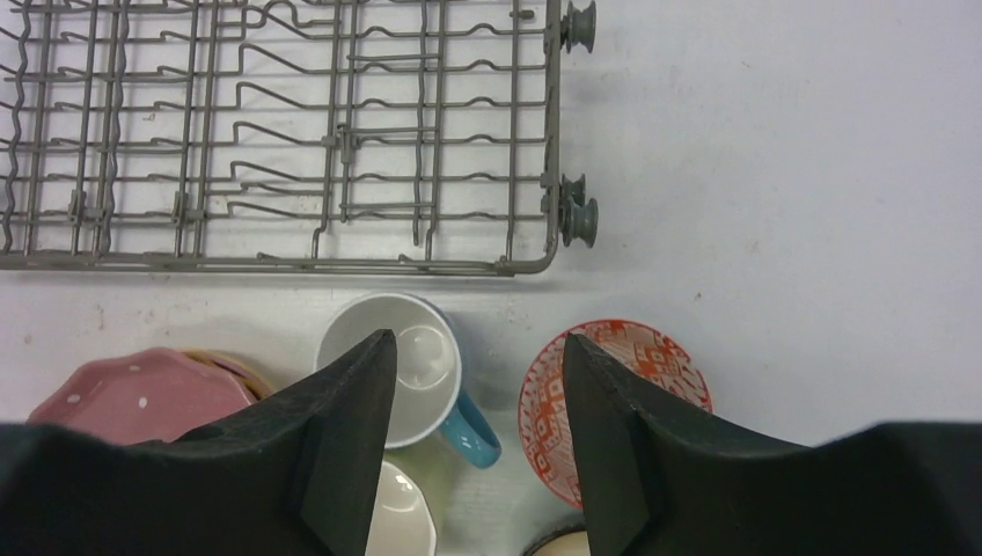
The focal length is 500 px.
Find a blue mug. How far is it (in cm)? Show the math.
Position in the image: (434, 405)
Edge pixels: (347, 303), (489, 466)
Span in pixels = sqrt((489 - 347)^2 + (466 - 303)^2) = 216 px
Actual span ≈ 12.0 cm
Depth = focal length * actual span / span in pixels = 500 * 12.0 / 216 = 27.8 cm
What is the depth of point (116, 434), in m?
0.330
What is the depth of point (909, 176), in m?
0.361
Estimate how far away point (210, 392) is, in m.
0.323
